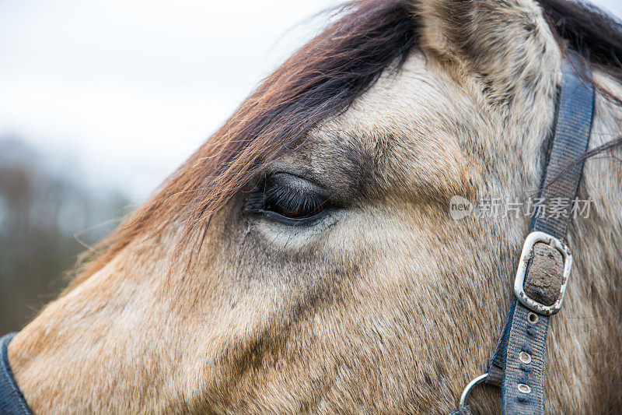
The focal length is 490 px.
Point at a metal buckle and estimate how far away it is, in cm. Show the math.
Position in the image: (523, 269)
Endpoints: (537, 312), (544, 232)
Size in the image = √((544 − 537)² + (312 − 232)²) = 80 px
Physical size ≈ 5.3 cm
Distance from the camera = focal length × physical size / size in the image = 490 × 5.3 / 80 = 32.5 cm
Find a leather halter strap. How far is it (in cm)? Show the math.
Position in the image: (544, 254)
Endpoints: (510, 413), (585, 61)
Size in the image = √((585 − 510)² + (413 − 61)²) = 360 px
Physical size ≈ 23.8 cm
Distance from the camera = focal length × physical size / size in the image = 490 × 23.8 / 360 = 32.4 cm
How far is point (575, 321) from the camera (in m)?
0.331
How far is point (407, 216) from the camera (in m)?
0.343
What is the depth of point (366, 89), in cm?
37.3
